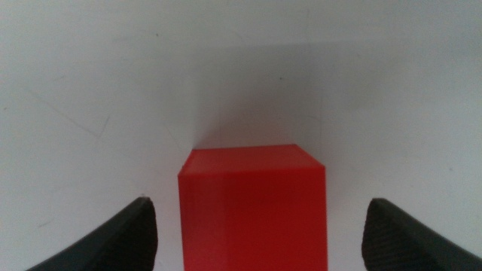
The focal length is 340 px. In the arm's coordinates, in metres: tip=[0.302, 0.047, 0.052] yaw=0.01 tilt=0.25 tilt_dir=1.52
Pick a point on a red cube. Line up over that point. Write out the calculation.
Red cube: pixel (252, 207)
Where the gripper would land: (260, 225)
Error right in the picture ≈ -0.003 m
Error up in the picture ≈ 0.008 m
Picture right, in the arm's axes = (cos(yaw), sin(yaw)) = (cos(0.01), sin(0.01)) = (1.000, 0.010)
Picture up, in the arm's axes = (-sin(yaw), cos(yaw)) = (-0.010, 1.000)
Move = error right × picture right + error up × picture up = -0.003 × (1.000, 0.010) + 0.008 × (-0.010, 1.000) = (-0.003, 0.008) m
Target = tip + move = (0.302, 0.047) + (-0.003, 0.008) = (0.299, 0.055) m
Length of the move = √((-0.003)² + 0.008²) = 0.009 m
Lined up before the move (within 0.02 m)? 0.009 < 0.02, so yes
